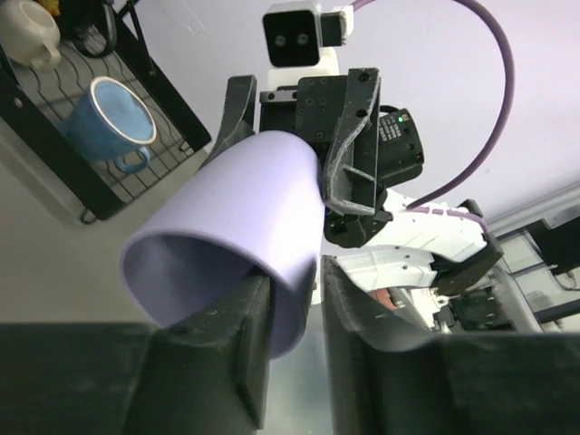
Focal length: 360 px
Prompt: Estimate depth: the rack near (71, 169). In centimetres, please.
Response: ~41.5 centimetres

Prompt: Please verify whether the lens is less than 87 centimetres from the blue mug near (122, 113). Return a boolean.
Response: True

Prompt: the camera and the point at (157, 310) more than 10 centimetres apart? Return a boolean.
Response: True

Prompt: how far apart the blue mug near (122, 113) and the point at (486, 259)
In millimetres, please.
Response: ~514 millimetres

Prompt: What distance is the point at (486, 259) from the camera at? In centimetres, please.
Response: ~47.7 centimetres

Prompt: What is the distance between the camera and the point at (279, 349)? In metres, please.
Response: ~0.145 metres

